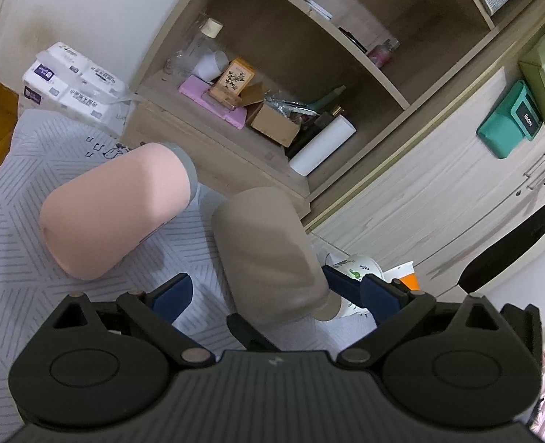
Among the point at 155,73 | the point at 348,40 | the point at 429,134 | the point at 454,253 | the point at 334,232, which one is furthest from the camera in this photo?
the point at 454,253

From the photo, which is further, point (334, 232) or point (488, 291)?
point (488, 291)

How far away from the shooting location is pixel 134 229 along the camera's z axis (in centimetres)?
15.4

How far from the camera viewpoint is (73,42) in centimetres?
60.3

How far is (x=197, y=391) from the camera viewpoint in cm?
4.8

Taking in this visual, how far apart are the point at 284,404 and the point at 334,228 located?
24.58 inches

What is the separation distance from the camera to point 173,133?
0.511 meters

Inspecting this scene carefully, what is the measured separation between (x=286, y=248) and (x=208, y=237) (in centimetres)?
8.3

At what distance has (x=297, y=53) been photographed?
0.653 m

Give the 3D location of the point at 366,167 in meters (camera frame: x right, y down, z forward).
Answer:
(0.206, -0.117, 0.568)

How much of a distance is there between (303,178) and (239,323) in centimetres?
57.6

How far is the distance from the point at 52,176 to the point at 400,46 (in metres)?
0.823

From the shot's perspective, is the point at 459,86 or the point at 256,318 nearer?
the point at 256,318

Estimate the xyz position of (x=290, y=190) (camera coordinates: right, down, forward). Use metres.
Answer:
(0.041, -0.070, 0.623)

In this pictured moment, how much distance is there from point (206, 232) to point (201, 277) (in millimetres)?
49

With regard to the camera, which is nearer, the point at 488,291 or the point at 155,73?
the point at 155,73

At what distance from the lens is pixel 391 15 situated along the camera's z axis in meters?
0.546

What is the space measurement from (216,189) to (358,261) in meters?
0.396

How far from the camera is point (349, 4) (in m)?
0.539

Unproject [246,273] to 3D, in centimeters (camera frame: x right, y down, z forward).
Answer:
(-1.9, 3.9, 20.4)

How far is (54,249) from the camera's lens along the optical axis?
0.406 ft

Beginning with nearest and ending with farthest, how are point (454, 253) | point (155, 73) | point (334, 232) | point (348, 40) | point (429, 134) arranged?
point (348, 40), point (429, 134), point (155, 73), point (334, 232), point (454, 253)

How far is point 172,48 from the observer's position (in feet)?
1.563
